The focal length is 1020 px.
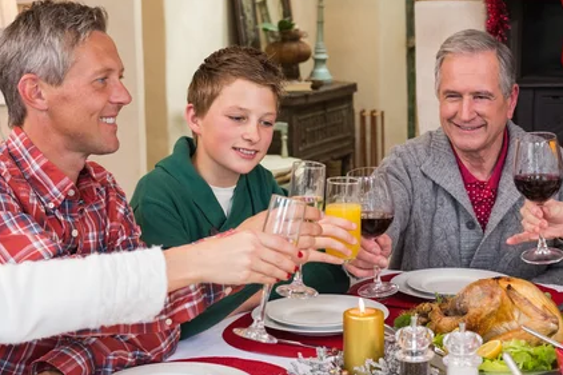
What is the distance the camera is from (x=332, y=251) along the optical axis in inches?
73.8

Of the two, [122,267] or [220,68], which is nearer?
[122,267]

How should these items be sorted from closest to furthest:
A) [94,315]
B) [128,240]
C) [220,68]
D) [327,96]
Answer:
[94,315]
[128,240]
[220,68]
[327,96]

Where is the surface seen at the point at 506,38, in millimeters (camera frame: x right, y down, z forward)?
(901, -599, 4065)

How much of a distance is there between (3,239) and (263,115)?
88cm

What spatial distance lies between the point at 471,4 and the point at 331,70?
2719mm

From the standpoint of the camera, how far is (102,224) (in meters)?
2.01

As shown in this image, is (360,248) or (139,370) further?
(360,248)

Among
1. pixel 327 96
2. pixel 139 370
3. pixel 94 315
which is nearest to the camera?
pixel 94 315

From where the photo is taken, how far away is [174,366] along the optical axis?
165 centimetres

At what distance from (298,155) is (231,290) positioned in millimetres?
3867

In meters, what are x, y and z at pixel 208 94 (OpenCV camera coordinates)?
(-0.17, -0.22, 2.45)

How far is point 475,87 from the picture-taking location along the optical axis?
8.69ft

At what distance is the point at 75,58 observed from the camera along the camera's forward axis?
79.3 inches

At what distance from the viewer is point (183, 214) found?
2.28 m

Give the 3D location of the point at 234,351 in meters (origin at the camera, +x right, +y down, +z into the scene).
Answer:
(-0.08, 0.29, 1.80)

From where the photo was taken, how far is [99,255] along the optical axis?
135 centimetres

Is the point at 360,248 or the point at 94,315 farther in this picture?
the point at 360,248

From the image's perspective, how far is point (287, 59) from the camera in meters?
5.76

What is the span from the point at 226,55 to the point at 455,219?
0.73 metres

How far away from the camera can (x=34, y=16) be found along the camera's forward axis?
2.00 meters

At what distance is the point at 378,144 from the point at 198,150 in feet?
14.1

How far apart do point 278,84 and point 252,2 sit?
3.43 metres
